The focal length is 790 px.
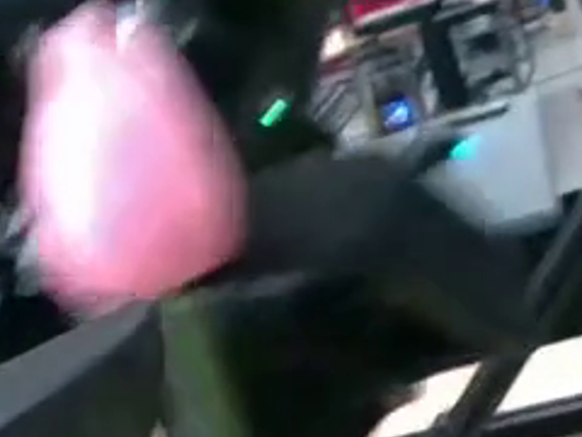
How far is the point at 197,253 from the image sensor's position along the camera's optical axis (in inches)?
5.62

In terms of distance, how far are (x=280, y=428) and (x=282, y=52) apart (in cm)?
9.4

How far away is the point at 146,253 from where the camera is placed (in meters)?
0.140

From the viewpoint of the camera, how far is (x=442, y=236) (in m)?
0.141

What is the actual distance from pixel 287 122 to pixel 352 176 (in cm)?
7.1

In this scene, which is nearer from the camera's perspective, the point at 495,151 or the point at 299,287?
the point at 299,287

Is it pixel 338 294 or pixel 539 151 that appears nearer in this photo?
pixel 338 294

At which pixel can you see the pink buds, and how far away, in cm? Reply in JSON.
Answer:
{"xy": [117, 151], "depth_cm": 14.1}

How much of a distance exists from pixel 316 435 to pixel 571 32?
4.146 metres

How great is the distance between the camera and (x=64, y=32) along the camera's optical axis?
6.39 inches

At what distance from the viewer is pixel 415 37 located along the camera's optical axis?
348.9 cm

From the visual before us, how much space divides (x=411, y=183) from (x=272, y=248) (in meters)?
0.027

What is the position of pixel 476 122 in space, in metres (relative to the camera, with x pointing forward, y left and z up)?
(1.207, -0.292, 0.150)

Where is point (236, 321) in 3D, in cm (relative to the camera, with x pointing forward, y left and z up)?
(14.8, 1.0, -1.9)

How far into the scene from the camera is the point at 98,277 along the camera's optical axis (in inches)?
5.50

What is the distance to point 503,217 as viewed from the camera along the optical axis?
0.790 meters

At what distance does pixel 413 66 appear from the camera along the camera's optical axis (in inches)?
138.30

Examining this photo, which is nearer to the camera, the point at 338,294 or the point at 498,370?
the point at 338,294
